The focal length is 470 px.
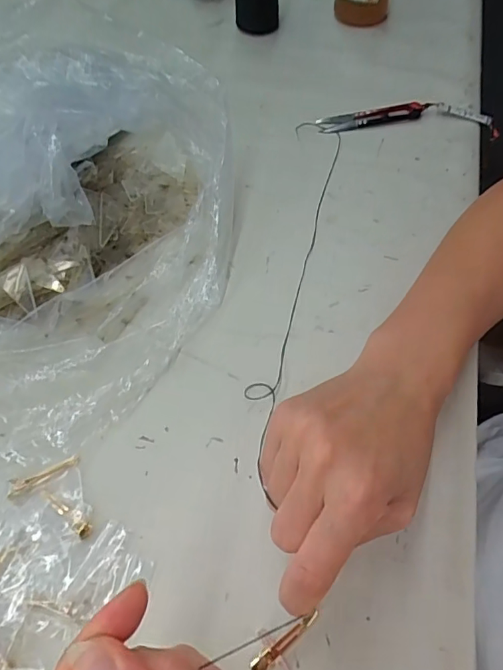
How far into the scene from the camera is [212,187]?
1.246 ft

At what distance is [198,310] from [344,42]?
421 mm

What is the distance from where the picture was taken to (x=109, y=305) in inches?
14.74

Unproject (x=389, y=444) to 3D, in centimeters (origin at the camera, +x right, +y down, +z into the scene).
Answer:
(6.8, 5.3, 23.5)

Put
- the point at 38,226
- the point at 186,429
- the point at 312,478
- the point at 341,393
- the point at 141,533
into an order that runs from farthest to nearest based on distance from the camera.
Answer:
the point at 38,226 > the point at 186,429 > the point at 141,533 > the point at 341,393 > the point at 312,478

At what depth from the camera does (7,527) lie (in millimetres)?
295

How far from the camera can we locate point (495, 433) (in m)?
0.457

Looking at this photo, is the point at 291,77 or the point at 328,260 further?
the point at 291,77

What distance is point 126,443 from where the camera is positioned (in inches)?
12.77

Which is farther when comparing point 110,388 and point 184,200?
point 184,200

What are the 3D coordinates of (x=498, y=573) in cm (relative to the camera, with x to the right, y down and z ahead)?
(17.0, 16.4, 33.5)

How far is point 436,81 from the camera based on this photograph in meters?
0.555

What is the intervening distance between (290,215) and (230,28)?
317 mm

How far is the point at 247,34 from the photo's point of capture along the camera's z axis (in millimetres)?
562

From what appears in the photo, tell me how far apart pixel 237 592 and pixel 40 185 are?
316 mm

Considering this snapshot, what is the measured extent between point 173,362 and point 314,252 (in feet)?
0.492

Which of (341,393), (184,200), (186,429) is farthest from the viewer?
(184,200)

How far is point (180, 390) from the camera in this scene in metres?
0.341

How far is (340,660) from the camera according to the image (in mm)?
263

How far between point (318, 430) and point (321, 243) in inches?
8.19

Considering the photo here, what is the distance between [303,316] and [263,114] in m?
0.256

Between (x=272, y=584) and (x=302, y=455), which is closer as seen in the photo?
(x=302, y=455)

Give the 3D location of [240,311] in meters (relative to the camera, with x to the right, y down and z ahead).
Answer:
(-0.008, -0.019, 0.368)
